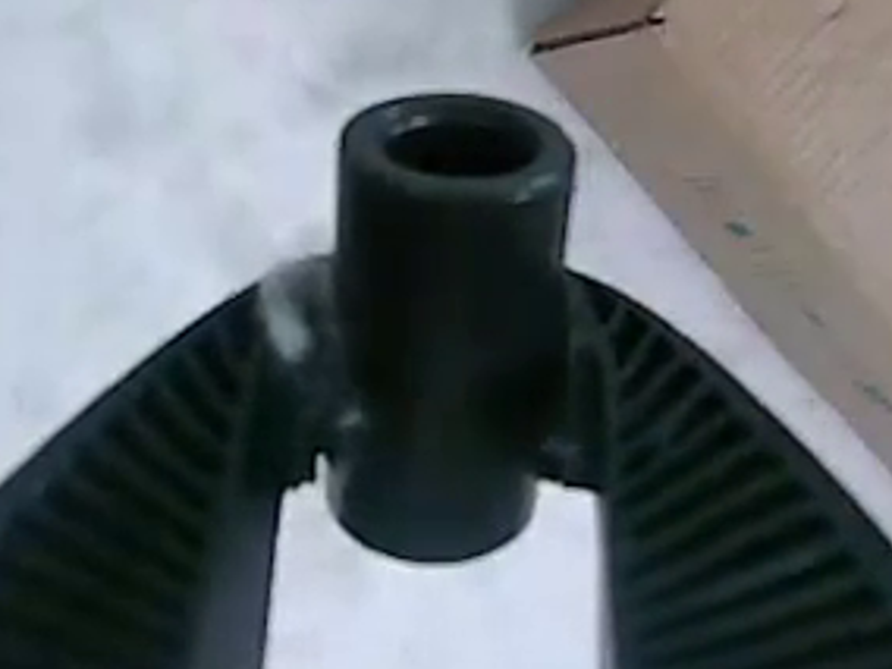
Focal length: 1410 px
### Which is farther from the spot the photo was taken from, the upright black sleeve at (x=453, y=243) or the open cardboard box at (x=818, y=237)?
open cardboard box

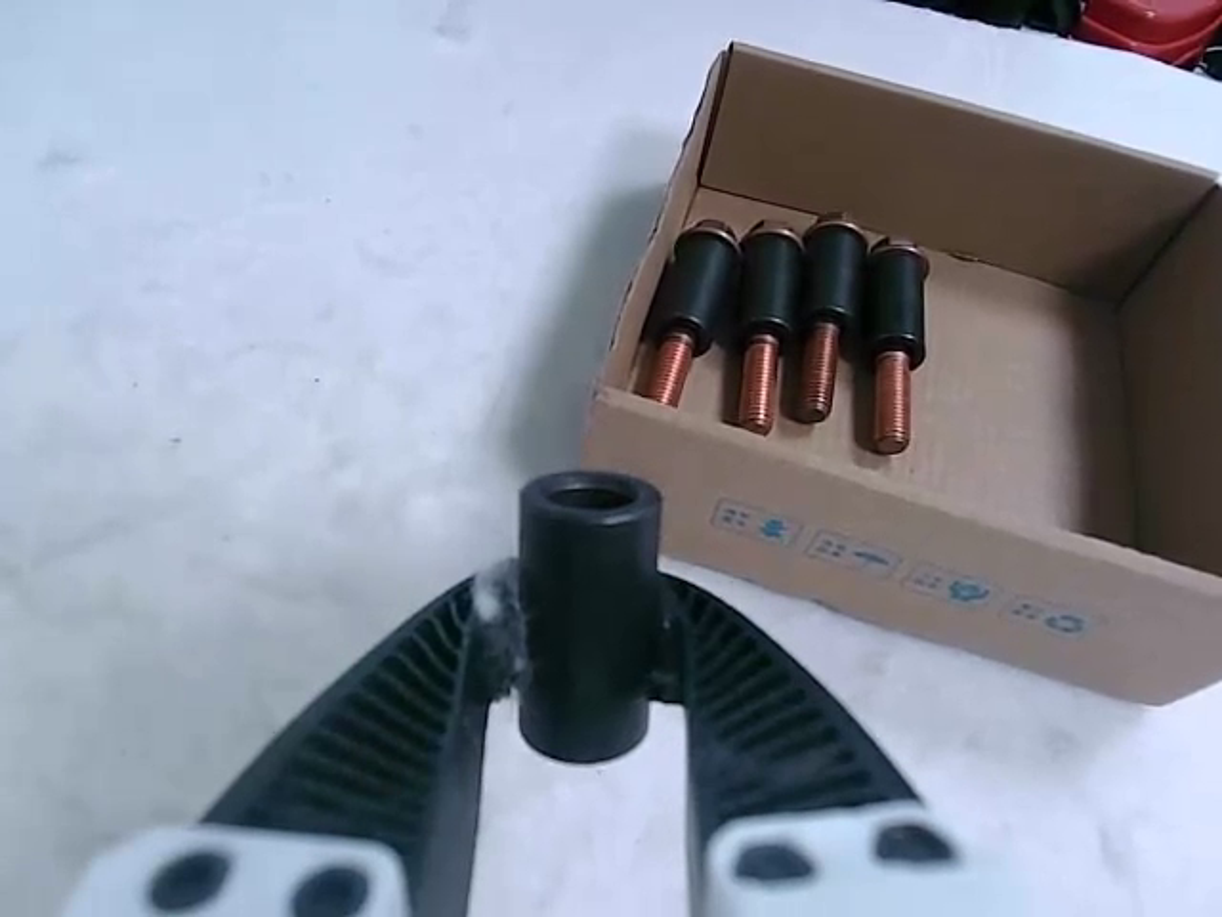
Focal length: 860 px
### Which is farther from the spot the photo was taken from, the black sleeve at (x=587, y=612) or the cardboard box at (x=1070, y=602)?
cardboard box

